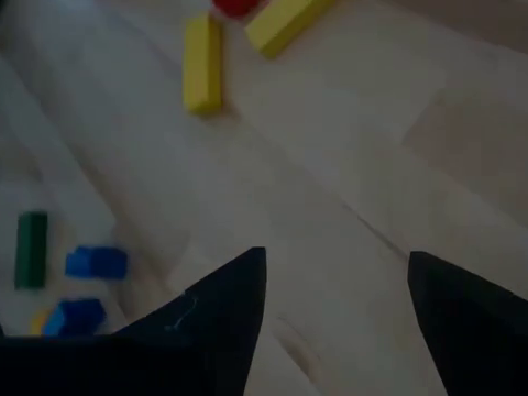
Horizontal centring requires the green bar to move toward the right.
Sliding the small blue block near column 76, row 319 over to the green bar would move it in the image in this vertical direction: up.
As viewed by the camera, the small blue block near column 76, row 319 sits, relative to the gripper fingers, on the left.
